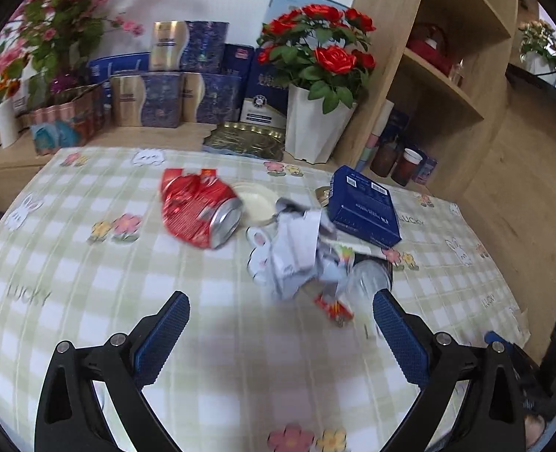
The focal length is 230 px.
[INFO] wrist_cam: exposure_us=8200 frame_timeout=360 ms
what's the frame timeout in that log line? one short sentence The frame timeout is 360 ms.
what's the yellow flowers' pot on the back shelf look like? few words White pot, but the flowers are red
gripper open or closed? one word Open
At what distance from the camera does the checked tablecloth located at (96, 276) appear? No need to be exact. 194 mm
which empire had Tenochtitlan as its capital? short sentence Tenochtitlan was the capital of the Aztec Empire.
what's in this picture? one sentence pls A black two-fingered gripper reaches over a table with a patterned light cloth and a cluster of crumpled items, with shelves and a potted plant behind.
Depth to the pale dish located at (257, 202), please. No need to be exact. 358 mm
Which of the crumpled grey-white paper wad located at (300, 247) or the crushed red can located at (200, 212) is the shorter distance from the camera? the crumpled grey-white paper wad
